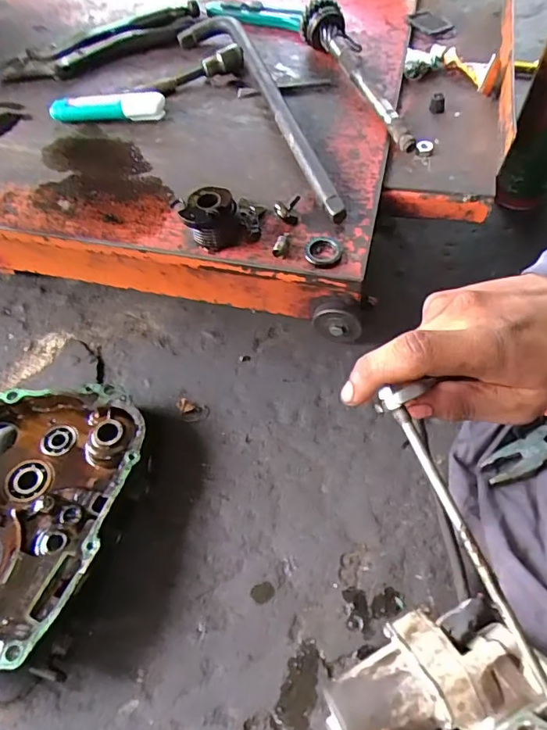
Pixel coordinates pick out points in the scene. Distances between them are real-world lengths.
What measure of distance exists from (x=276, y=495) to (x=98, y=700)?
0.203 metres

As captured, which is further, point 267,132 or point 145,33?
point 145,33

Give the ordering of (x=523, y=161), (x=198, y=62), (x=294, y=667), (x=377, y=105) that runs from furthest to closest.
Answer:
(x=523, y=161) → (x=198, y=62) → (x=377, y=105) → (x=294, y=667)

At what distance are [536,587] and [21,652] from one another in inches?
14.12

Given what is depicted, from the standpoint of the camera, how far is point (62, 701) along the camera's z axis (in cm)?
36.9

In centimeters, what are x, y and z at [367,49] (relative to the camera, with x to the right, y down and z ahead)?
(9.6, -32.1, 49.7)

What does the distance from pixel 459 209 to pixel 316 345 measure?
0.189 m

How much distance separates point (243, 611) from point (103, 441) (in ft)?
0.596

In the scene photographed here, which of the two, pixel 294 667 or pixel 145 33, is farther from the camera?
pixel 145 33

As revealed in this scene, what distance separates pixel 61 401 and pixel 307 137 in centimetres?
32.2

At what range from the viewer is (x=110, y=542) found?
407mm

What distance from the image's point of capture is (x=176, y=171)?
41.7cm

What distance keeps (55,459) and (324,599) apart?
0.262m

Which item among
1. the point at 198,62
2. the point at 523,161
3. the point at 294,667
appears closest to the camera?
the point at 294,667

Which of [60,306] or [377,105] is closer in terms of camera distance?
[377,105]

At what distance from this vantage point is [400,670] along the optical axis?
0.303 m

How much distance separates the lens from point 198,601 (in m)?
0.396

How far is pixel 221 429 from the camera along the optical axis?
47.3 cm

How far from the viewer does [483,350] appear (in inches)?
8.52

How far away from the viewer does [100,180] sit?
408mm

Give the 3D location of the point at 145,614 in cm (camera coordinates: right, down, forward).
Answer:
(-10.2, 20.0, 39.1)

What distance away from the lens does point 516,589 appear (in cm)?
34.8

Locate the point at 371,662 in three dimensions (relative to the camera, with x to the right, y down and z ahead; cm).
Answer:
(6.3, 19.1, 31.4)
